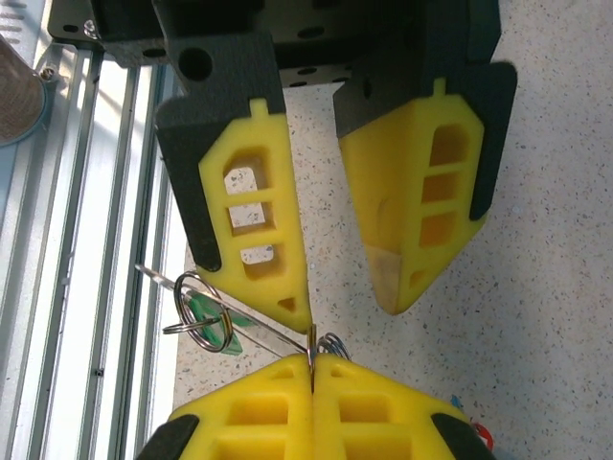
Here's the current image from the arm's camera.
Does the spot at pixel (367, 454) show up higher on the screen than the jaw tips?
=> no
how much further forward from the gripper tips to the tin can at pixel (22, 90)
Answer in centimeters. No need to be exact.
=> 20 cm
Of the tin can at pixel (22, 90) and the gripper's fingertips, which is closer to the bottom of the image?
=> the gripper's fingertips
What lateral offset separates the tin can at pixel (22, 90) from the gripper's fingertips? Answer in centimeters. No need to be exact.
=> 20 cm to the left
